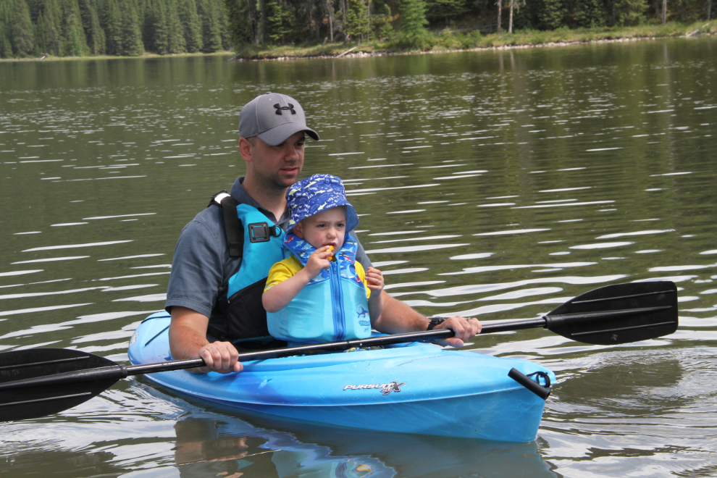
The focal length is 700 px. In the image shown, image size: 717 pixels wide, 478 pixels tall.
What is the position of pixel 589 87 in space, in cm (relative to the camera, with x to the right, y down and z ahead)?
(716, -469, 2162)

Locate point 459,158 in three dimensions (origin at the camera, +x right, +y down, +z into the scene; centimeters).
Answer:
(173, -137, 1197)

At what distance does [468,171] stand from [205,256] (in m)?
7.72

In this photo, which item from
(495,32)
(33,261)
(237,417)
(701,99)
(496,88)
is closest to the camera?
(237,417)

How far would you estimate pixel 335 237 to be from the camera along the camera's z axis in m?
3.48

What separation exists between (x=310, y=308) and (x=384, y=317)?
0.63 meters

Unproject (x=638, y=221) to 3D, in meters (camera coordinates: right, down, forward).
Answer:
(2.96, -0.19, 7.40)

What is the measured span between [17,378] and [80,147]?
1299 centimetres

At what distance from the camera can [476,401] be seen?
3.22m

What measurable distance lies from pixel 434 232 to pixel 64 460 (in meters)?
4.70

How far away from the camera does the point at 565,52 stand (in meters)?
41.3

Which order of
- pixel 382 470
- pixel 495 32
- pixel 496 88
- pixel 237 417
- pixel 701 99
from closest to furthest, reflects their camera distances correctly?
1. pixel 382 470
2. pixel 237 417
3. pixel 701 99
4. pixel 496 88
5. pixel 495 32

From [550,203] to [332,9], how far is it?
55.7 meters

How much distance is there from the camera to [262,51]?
205 ft

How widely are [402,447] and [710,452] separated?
141 centimetres

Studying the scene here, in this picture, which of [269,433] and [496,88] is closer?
[269,433]

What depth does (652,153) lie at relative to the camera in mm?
11047

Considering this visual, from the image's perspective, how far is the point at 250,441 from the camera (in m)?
3.66

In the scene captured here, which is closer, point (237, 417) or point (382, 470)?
point (382, 470)

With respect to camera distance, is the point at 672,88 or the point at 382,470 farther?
the point at 672,88

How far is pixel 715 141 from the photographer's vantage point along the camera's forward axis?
38.1ft

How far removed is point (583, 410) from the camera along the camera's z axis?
12.3 feet

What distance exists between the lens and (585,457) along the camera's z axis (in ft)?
10.7
